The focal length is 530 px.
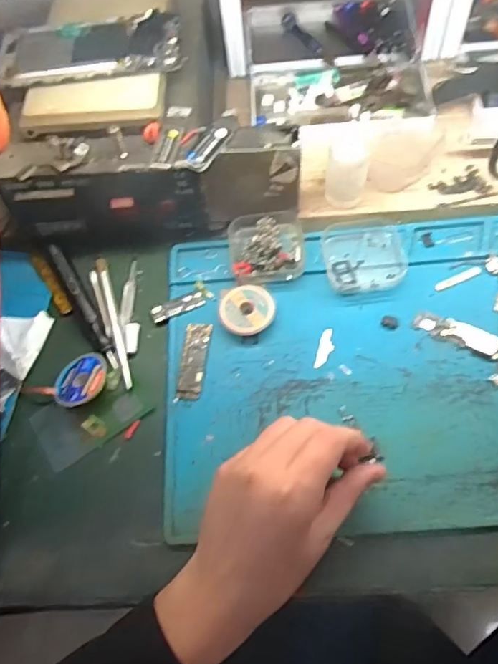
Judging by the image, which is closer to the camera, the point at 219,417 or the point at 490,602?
the point at 219,417

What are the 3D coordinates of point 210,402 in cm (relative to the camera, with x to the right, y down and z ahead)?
(-3.0, 5.4, 40.4)

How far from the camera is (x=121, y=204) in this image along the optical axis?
0.43 meters

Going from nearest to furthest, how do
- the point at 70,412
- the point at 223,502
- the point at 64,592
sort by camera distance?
the point at 223,502 → the point at 64,592 → the point at 70,412

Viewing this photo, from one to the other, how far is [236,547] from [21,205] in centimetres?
32.2

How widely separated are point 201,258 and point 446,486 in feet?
0.87

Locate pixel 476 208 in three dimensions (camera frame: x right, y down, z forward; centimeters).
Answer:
(20.3, -11.1, 47.2)

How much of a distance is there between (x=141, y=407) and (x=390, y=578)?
0.693 ft

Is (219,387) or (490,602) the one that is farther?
(490,602)

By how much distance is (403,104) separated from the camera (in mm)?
536

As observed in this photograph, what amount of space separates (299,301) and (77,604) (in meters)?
0.27

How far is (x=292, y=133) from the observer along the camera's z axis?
41.7cm

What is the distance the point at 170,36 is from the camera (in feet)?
1.41

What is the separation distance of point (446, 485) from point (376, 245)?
201mm

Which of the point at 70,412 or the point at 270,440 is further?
the point at 70,412

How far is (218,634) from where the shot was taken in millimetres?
303

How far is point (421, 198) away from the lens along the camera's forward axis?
1.572ft

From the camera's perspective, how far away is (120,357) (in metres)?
0.42

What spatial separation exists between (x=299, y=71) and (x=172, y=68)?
0.664ft

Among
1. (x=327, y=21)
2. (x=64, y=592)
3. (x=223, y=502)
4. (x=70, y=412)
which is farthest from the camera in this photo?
(x=327, y=21)

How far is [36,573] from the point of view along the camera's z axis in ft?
1.18

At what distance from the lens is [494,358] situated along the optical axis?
0.40 m

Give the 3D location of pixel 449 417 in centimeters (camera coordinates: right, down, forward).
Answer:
(14.5, 6.2, 38.2)
